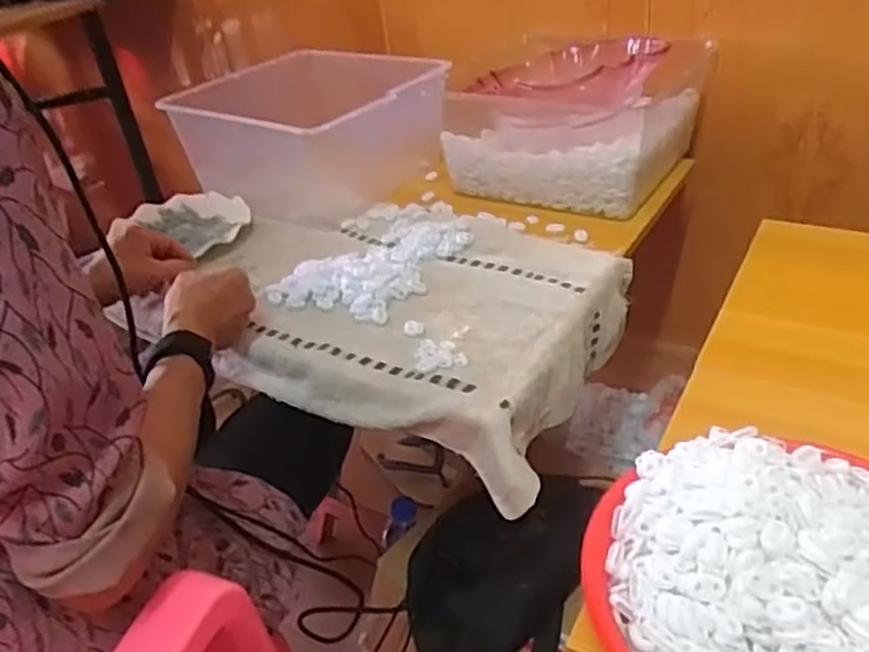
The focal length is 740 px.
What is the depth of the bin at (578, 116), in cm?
98.2
